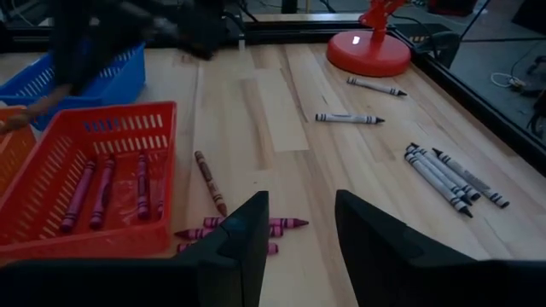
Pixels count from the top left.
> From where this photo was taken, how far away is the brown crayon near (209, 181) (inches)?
11.1 in
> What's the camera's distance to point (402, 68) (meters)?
0.463 m
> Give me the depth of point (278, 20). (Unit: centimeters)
57.7 cm
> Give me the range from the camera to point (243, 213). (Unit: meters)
0.082 m
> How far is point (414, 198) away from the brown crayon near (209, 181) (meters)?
0.208 m
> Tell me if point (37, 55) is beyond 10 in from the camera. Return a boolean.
True
